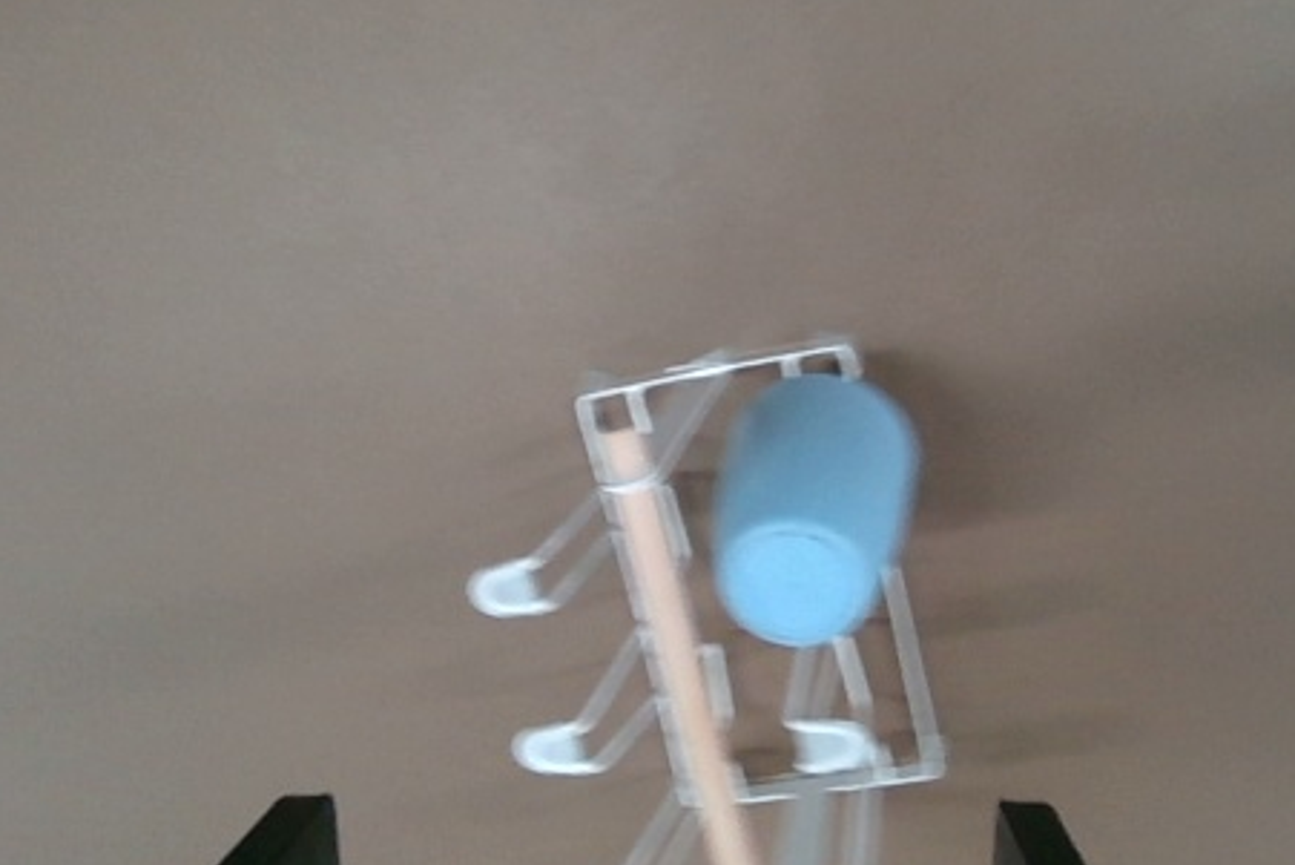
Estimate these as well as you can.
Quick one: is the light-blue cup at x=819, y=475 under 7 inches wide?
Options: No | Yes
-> Yes
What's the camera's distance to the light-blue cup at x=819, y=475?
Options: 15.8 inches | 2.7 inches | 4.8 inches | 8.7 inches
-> 15.8 inches
